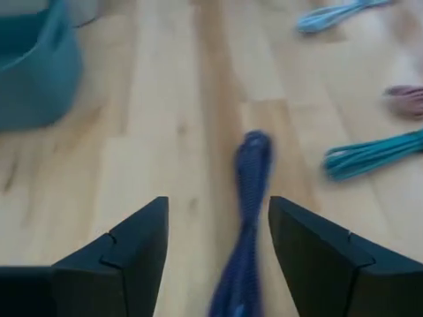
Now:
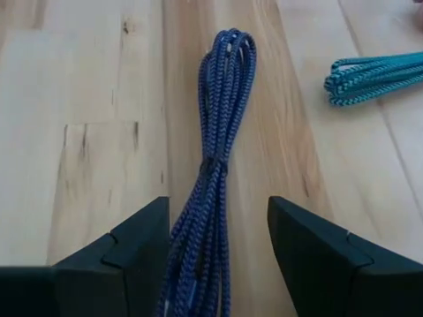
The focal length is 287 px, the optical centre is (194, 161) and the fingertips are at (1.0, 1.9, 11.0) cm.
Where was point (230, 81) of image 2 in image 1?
[256, 168]
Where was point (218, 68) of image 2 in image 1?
[247, 159]
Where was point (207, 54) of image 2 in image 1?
[238, 147]
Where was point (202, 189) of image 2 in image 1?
[240, 248]
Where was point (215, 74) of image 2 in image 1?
[245, 164]
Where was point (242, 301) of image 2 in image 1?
out of view
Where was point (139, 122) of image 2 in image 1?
[195, 198]
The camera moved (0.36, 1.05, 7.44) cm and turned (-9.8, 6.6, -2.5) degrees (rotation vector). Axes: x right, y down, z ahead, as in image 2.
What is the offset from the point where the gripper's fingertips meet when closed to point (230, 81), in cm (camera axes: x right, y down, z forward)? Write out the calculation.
Same point in image 1: (256, 168)
Lens distortion: small
Corrected for the turn = (256, 168) rotated by (9.8, -6.6, 2.5) degrees = (223, 121)
Disparity in y = 121 - 81 = 40 px
Pixels from centre = 121 - 161 = -40 px
Depth = (focal length × move down - pixels from centre × move ahead) / disparity = (287 × 1.05 - (-40) × 7.44) / 40 = (301.35 - (-297.6)) / 40 = 598.95 / 40 = 15.0 cm
Right of the camera = (x - centre x) × depth / focal length = (230 - 194) × 15.0 / 287 = 1.9 cm
Down from the camera = (y - centre y) × depth / focal length = (81 - 161) × 15.0 / 287 = -4.2 cm
Offset = (right, down, depth) - fingertips = (1.9, -4.2, 15.0) - (1.0, 1.9, 11.0) = (0.9, -6.1, 4.0) cm
Between the fingers? no
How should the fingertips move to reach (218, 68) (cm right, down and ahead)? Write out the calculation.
Same point in image 1: (247, 159)
Lens distortion: small
Corrected for the turn = (247, 159) rotated by (9.8, -6.6, 2.5) degrees = (215, 111)
Disparity in y = 111 - 68 = 43 px
Pixels from centre = 111 - 161 = -50 px
Depth = (focal length × move down - pixels from centre × move ahead) / disparity = (287 × 1.05 - (-50) × 7.44) / 43 = (301.35 - (-372)) / 43 = 673.35 / 43 = 15.7 cm
Right of the camera = (x - centre x) × depth / focal length = (218 - 194) × 15.7 / 287 = 1.3 cm
Down from the camera = (y - centre y) × depth / focal length = (68 - 161) × 15.7 / 287 = -5.1 cm
Offset = (right, down, depth) - fingertips = (1.3, -5.1, 15.7) - (1.0, 1.9, 11.0) = (0.3, -7.0, 4.7) cm
Between the fingers? no
